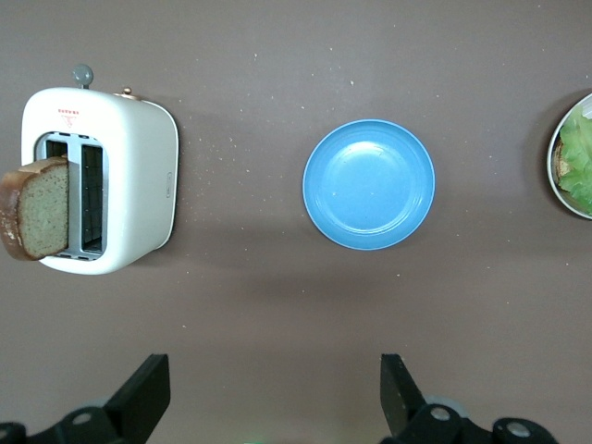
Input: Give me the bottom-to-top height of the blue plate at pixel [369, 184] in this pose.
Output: Approx. 2.1 centimetres
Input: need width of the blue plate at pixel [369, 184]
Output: Approx. 19.8 centimetres
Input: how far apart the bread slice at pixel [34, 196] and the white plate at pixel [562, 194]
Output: Approx. 69.5 centimetres
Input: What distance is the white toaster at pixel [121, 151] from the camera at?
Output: Approx. 41.0 centimetres
